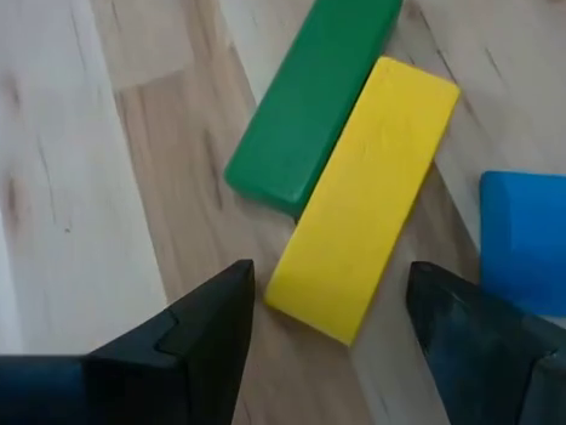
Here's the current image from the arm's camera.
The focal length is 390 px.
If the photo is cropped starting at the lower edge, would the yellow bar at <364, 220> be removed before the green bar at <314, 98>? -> yes
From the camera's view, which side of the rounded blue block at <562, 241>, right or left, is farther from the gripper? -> right
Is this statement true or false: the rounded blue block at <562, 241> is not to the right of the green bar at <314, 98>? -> false
